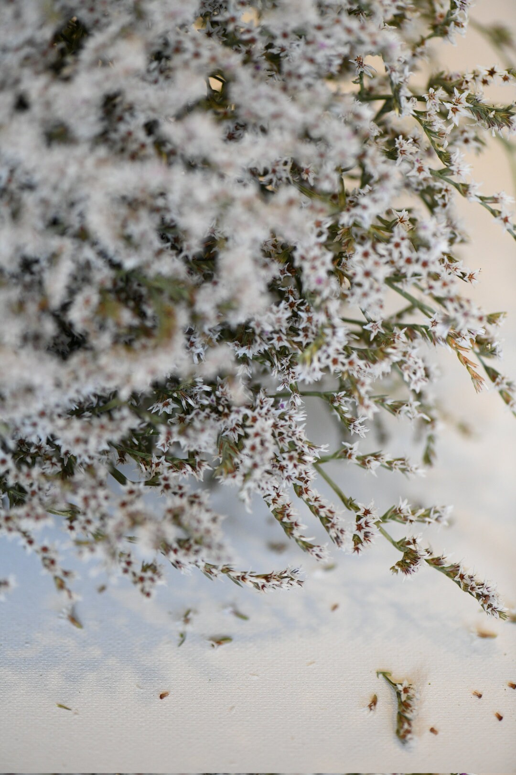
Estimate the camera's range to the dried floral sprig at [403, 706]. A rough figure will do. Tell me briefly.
I'd say 262 mm.
